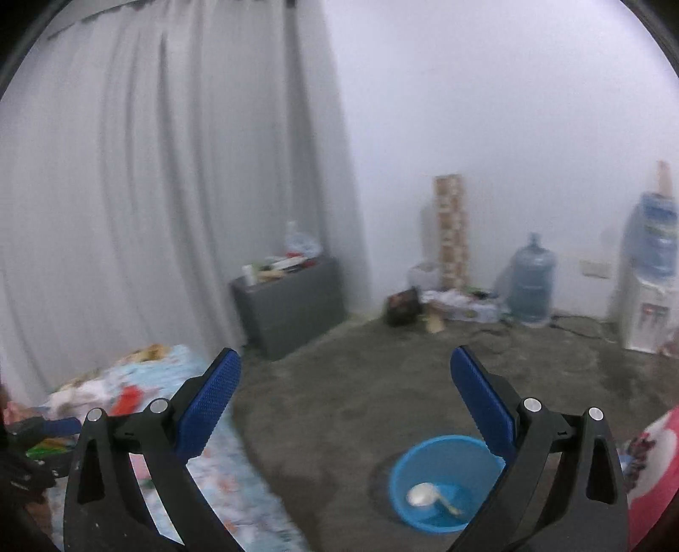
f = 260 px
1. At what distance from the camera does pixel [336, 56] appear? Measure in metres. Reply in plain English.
The picture puts pixel [336, 56] at a depth of 1.11 m.
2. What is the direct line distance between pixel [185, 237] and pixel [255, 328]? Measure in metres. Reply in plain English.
The Euclidean distance from pixel [185, 237] to pixel [255, 328] measures 0.59 m.
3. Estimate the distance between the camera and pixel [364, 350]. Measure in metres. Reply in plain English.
Pixel [364, 350] sits 1.27 m from the camera.
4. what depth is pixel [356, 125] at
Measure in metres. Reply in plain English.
Measured from the camera, pixel [356, 125] is 1.28 m away.
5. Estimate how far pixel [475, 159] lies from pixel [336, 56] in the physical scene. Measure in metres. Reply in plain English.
Straight-line distance, pixel [336, 56] to pixel [475, 159]: 1.02 m.
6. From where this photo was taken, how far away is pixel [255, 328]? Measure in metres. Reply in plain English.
Relative to the camera, pixel [255, 328] sits at a depth of 1.28 m.
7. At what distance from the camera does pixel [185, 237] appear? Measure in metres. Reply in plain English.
Pixel [185, 237] has a depth from the camera of 1.11 m.
